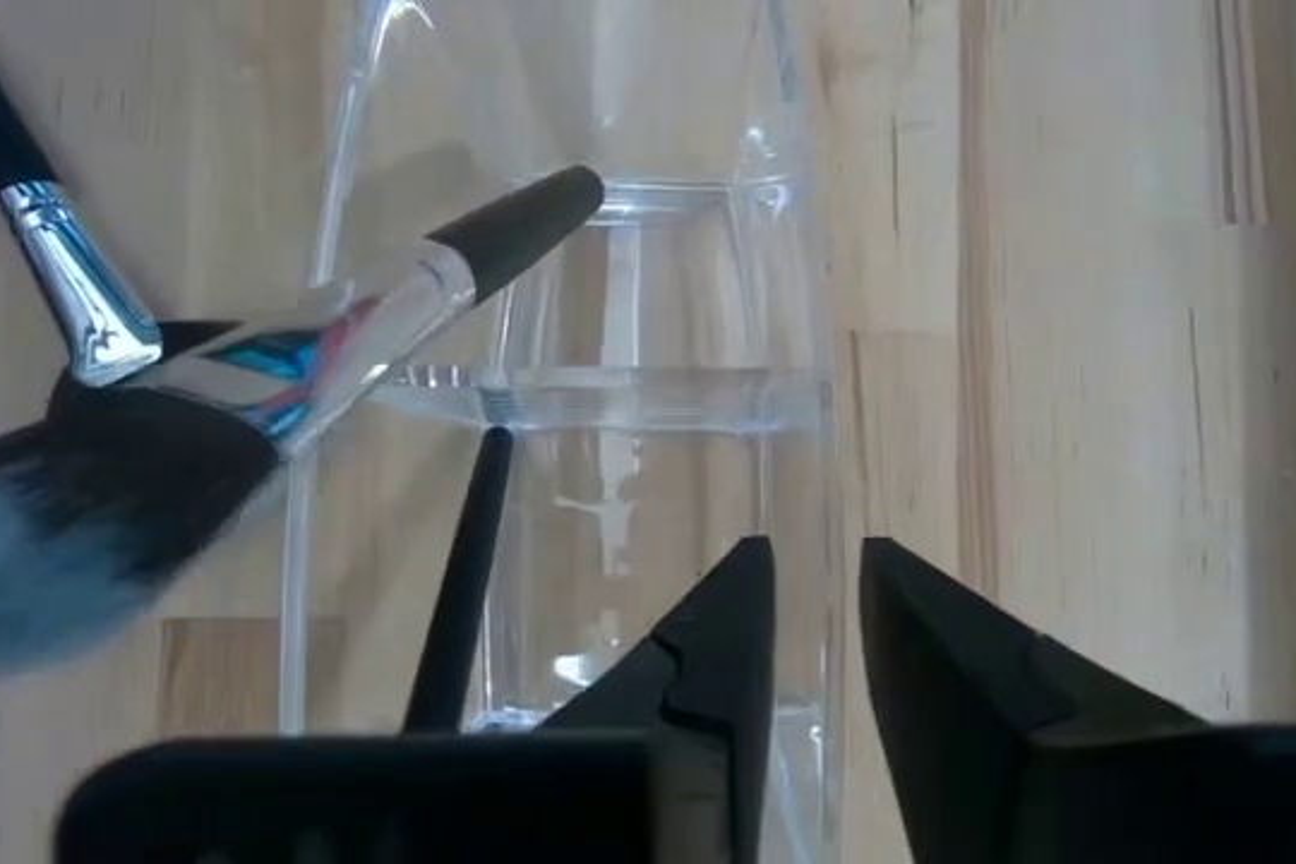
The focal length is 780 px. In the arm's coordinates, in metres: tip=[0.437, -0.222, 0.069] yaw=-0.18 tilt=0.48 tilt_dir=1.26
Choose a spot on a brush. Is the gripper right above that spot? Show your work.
Brush: pixel (111, 488)
Where the gripper would land: (778, 546)
Offset right in the image ≈ -0.065 m
Offset up in the image ≈ 0.009 m
Image right, in the arm's axes = (cos(yaw), sin(yaw)) = (cos(-0.18), sin(-0.18)) = (0.984, -0.179)
Image up, in the arm's axes = (-sin(yaw), cos(yaw)) = (0.179, 0.984)
Move = offset right × image right + offset up × image up = -0.065 × (0.984, -0.179) + 0.009 × (0.179, 0.984) = (-0.062, 0.020) m
Target = tip + move = (0.437, -0.222) + (-0.062, 0.020) = (0.375, -0.202) m
Length of the move = √((-0.062)² + 0.020²) = 0.065 m
Lined up (within 0.02 m)? 0.065 ≥ 0.02, so no
